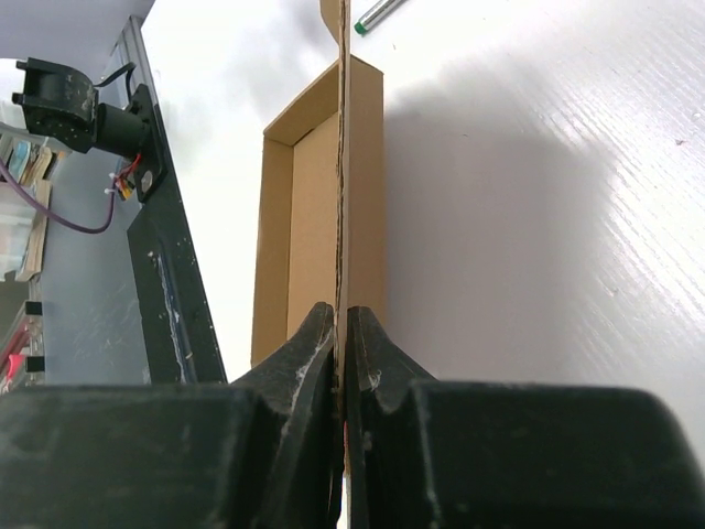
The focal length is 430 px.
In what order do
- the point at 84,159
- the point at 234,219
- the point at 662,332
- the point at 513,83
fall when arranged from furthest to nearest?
the point at 84,159 → the point at 234,219 → the point at 513,83 → the point at 662,332

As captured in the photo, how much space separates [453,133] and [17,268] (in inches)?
38.78

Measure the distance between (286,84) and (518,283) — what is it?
0.987ft

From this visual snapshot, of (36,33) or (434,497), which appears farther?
(36,33)

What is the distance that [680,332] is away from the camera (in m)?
0.19

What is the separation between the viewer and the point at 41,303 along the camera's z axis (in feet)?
2.79

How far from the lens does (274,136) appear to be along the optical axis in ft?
1.21

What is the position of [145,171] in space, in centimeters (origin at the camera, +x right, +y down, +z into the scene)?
(-28.1, -12.4, 59.3)

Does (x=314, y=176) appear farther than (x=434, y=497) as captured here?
Yes

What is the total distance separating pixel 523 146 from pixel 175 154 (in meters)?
0.46

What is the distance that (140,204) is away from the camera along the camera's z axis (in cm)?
60.5

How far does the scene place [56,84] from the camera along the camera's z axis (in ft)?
1.66

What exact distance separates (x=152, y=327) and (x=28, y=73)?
0.33 m

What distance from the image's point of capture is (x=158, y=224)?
55.8cm

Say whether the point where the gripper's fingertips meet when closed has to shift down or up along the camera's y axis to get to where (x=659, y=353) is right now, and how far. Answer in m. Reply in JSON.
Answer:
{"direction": "down", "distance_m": 0.024}

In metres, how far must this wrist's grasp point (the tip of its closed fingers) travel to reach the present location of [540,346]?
0.14

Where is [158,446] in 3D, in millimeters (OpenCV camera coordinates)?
(-14, 13, 31)

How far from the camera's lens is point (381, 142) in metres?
0.28

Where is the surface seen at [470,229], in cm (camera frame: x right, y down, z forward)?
(7.6, -1.9, 26.9)

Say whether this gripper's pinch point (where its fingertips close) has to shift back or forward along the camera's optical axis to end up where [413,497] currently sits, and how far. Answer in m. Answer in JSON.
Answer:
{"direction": "back", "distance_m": 0.110}

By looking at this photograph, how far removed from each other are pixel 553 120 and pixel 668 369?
5.61 inches

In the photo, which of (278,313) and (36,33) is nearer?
(278,313)

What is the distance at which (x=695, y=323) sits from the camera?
191mm

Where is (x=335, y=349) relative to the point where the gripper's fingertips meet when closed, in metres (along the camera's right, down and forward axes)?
(-0.001, 0.002, -0.048)

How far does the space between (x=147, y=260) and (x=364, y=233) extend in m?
0.41

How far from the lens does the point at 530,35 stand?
26.3 cm

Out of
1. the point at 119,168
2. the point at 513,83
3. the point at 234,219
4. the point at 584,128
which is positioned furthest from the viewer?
the point at 119,168
